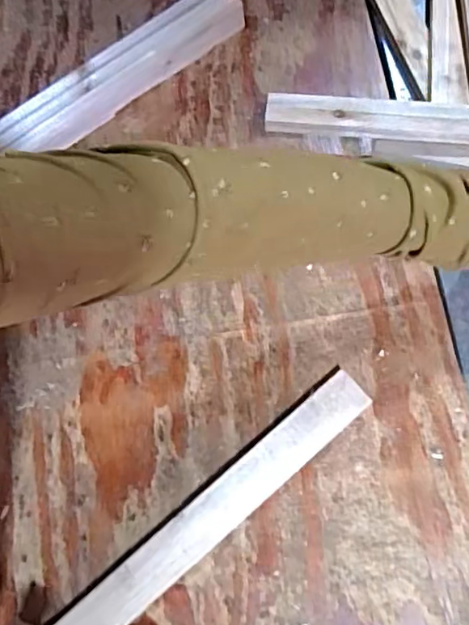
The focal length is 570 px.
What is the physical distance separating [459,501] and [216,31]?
540mm

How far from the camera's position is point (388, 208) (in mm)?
394

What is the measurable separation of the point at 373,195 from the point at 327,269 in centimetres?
17.9

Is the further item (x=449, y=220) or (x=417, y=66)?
(x=417, y=66)

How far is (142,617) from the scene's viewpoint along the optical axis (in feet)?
1.637

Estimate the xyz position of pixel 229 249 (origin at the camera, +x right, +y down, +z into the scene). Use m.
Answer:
(-0.003, -0.038, 0.341)

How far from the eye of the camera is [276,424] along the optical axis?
0.522 metres

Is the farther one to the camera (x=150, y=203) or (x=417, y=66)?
(x=417, y=66)

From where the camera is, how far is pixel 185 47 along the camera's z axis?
2.026ft

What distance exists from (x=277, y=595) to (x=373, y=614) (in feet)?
0.260

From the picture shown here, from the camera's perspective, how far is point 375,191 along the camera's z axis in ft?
1.265

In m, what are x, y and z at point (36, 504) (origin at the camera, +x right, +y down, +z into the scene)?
(-0.179, 0.173, 0.534)

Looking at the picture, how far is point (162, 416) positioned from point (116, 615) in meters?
0.165

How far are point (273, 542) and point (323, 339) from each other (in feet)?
0.605

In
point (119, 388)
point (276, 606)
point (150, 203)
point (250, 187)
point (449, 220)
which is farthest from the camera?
point (119, 388)

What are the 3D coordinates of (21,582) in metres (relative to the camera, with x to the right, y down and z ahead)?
(-0.185, 0.235, 0.517)

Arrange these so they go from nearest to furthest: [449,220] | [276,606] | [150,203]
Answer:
[150,203] < [449,220] < [276,606]

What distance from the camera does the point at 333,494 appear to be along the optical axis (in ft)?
1.650

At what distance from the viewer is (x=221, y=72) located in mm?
638

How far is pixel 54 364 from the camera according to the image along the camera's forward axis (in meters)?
0.568

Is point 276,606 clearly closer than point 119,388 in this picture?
Yes

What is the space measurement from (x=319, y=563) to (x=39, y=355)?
32.3 cm

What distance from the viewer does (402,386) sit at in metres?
0.521
